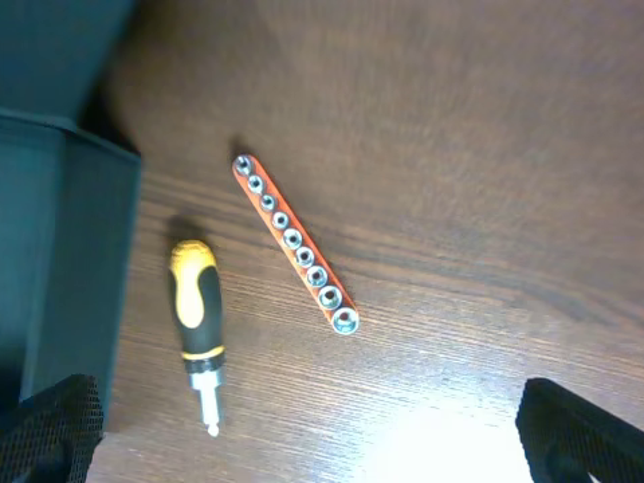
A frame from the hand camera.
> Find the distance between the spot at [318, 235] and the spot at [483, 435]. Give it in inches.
6.5 in
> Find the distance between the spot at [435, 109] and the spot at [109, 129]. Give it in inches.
8.1 in
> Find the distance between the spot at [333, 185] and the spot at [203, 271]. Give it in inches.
3.7 in
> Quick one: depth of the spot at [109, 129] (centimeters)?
26.8 cm
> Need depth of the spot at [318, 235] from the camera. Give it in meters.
0.274 m
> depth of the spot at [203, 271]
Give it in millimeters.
243 mm
